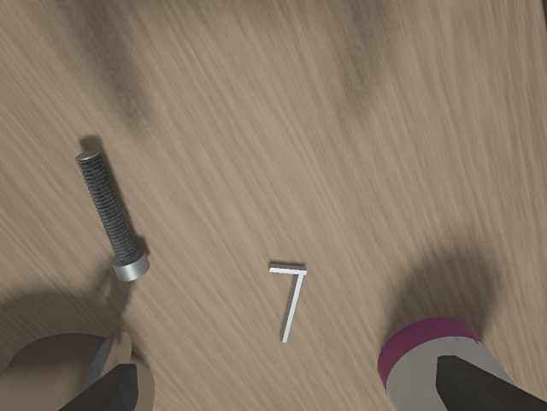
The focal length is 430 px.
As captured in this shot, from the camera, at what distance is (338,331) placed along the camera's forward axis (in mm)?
238

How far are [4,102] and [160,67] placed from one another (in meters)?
0.06

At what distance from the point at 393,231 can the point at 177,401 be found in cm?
15.7

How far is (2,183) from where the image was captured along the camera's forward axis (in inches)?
6.96

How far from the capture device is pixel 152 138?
177 millimetres

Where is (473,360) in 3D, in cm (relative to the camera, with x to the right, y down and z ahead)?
(9.8, 7.6, 21.4)

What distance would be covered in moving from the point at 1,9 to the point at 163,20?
0.06 m

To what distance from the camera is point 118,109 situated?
0.556ft

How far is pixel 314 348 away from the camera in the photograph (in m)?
0.24

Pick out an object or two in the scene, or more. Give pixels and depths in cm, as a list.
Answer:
- hex key (294, 294): 21.7 cm
- bolt (113, 218): 17.8 cm

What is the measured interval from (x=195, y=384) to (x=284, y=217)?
116mm

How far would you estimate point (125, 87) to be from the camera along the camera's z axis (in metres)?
0.17

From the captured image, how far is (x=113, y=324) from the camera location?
0.22 metres

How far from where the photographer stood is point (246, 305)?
22.2 cm

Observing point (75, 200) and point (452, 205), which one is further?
point (452, 205)

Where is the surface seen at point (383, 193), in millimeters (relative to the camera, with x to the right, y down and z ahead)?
(51, -6, 202)

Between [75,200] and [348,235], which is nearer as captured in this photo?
[75,200]
